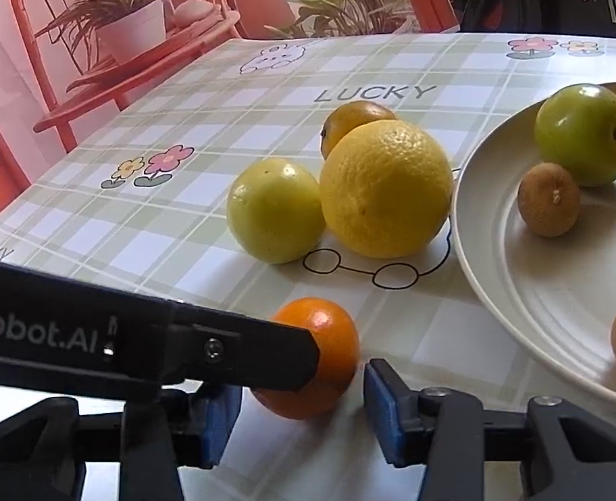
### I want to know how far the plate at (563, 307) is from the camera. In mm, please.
About 160 millimeters from the camera.

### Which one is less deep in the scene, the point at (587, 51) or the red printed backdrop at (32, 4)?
Pretty sure it's the point at (587, 51).

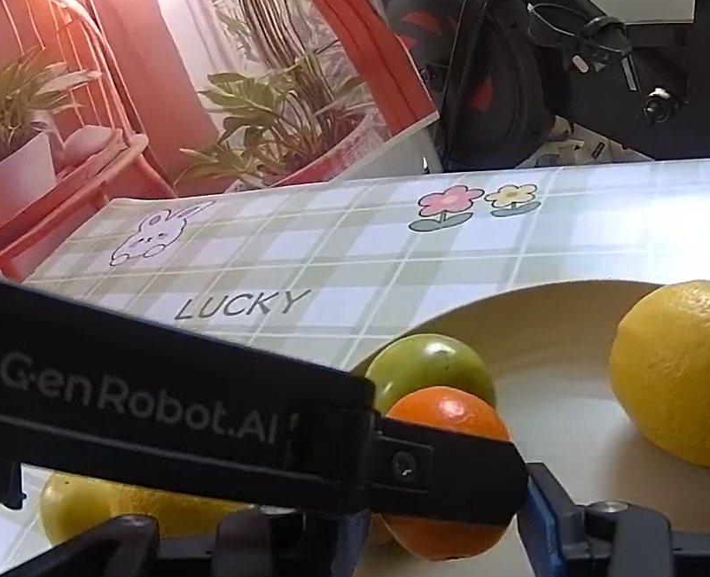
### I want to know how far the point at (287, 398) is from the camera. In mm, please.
About 73 millimeters from the camera.

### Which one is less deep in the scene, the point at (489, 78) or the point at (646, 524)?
Pretty sure it's the point at (646, 524).

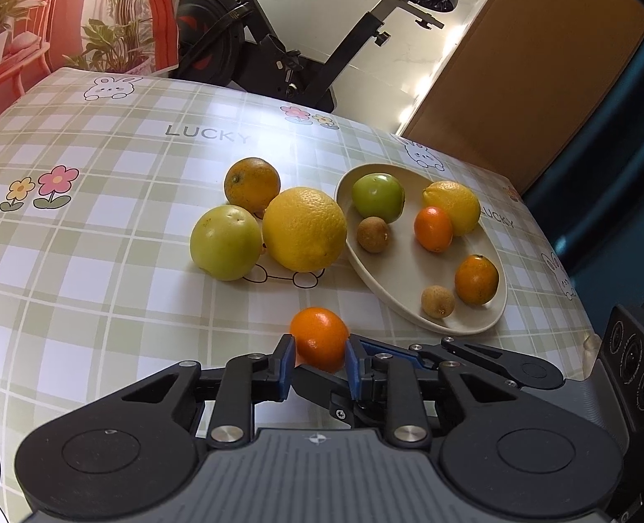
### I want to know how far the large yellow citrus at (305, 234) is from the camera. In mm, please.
About 180 millimeters from the camera.

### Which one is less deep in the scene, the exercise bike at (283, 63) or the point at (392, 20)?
Pretty sure it's the exercise bike at (283, 63).

